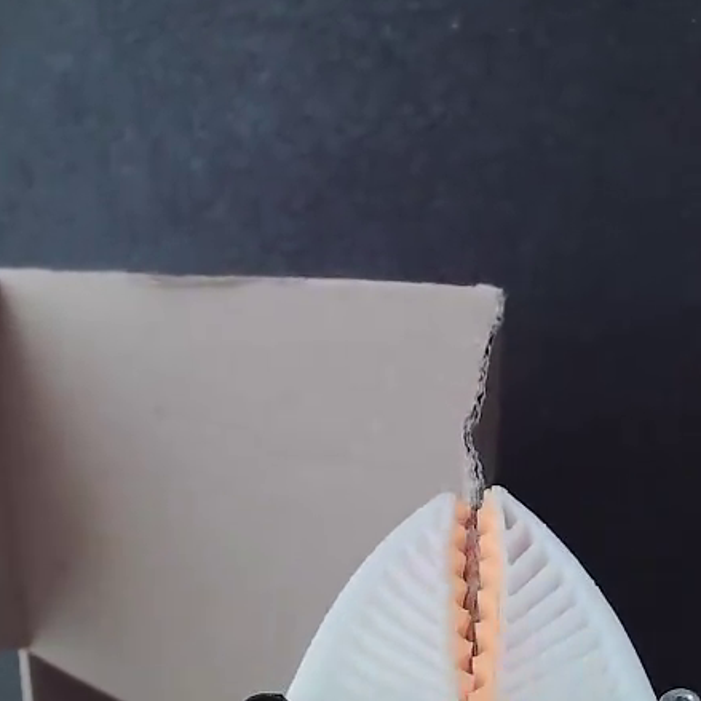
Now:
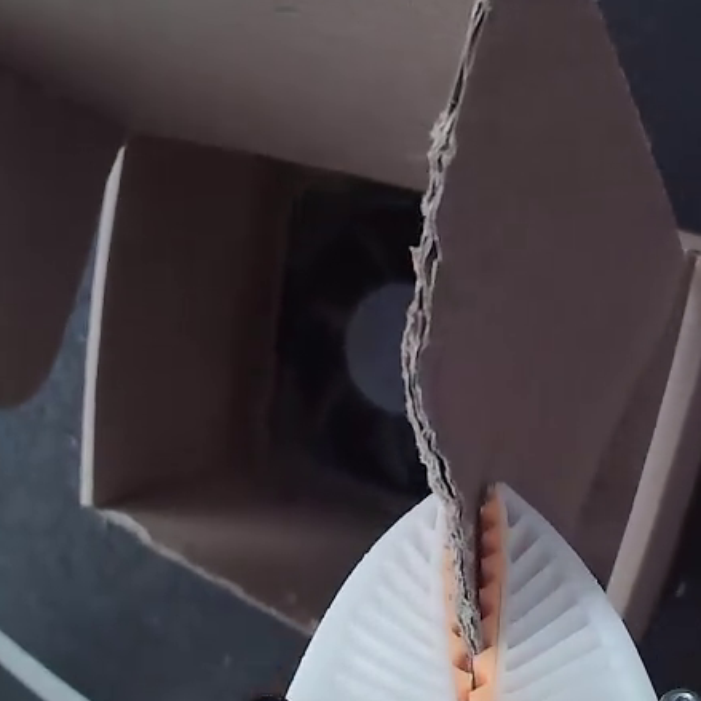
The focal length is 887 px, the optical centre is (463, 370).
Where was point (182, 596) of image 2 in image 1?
out of view
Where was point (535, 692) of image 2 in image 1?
moved
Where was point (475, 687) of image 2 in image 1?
moved
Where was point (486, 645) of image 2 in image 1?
moved
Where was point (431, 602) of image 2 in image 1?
moved
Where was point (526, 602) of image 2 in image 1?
moved
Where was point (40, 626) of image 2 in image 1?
out of view
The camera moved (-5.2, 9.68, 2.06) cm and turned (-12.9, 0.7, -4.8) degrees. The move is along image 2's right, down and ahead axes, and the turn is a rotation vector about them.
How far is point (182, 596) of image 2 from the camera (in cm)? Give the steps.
Match in image 1: out of view, so can't triangulate
Depth ≈ 37.1 cm
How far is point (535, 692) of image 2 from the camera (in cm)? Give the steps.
Match in image 1: it moved, so can't triangulate
Depth ≈ 10.9 cm
